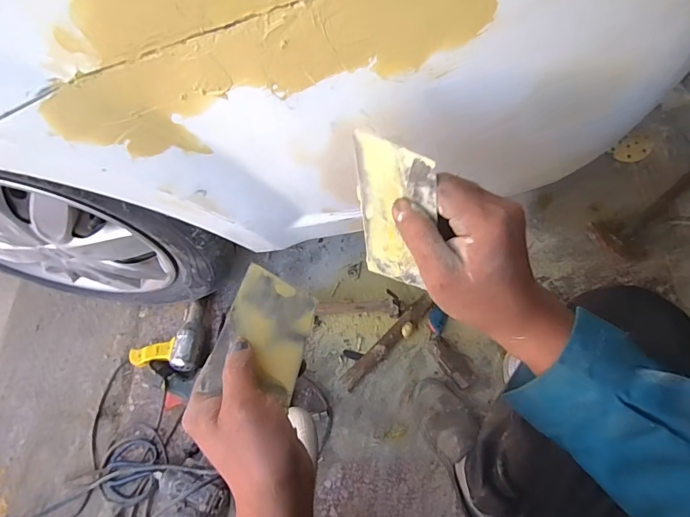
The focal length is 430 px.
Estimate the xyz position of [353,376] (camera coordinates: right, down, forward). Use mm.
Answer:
(18, 238, 857)

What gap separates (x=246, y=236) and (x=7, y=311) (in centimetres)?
79.4

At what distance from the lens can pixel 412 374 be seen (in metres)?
0.89

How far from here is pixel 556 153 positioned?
469 mm

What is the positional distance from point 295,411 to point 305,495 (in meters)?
0.41

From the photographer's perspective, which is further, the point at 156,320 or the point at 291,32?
the point at 156,320

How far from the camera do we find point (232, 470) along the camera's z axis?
0.30 meters

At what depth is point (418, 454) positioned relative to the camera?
82.3 cm

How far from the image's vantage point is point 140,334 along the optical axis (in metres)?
0.95

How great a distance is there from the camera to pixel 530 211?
1.03 m

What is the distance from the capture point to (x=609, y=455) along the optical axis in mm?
322

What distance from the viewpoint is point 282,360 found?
370 millimetres

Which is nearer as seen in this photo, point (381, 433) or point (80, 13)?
point (80, 13)

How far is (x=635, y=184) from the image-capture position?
42.26 inches

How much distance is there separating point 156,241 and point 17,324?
591 millimetres

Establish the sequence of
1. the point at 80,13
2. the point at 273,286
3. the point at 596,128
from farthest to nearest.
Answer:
1. the point at 596,128
2. the point at 273,286
3. the point at 80,13

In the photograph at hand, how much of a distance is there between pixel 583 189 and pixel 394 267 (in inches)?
33.87

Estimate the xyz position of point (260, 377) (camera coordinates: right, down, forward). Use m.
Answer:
(-0.071, 0.100, 0.357)

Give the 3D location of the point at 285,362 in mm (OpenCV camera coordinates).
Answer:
(-52, 90, 370)

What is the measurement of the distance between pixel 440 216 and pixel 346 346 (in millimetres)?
637

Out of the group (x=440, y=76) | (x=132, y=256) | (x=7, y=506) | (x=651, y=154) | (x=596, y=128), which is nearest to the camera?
(x=440, y=76)

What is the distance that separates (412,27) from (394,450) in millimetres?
744
